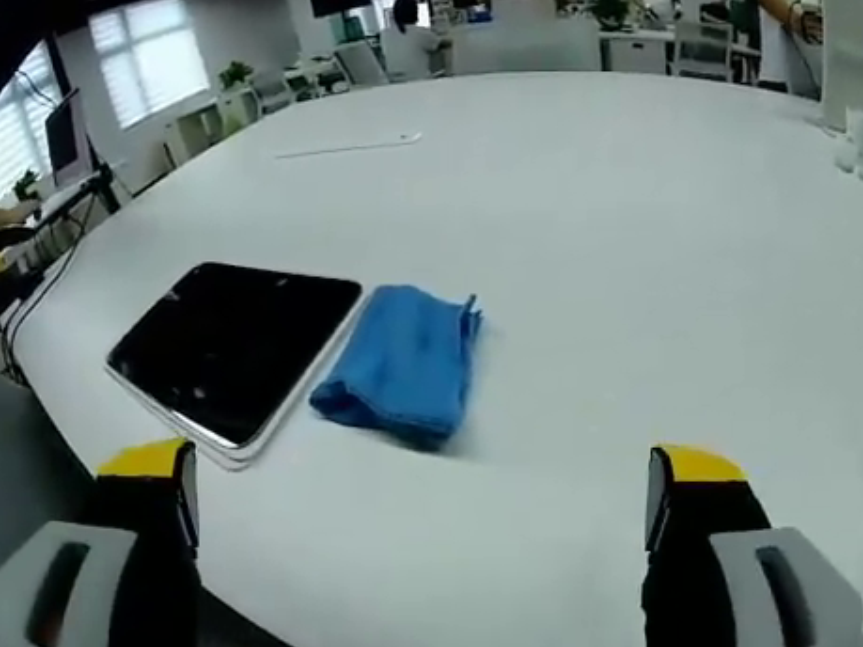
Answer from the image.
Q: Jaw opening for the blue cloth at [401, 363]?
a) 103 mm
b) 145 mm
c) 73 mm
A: c) 73 mm
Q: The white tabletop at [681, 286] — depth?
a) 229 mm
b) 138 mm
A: a) 229 mm
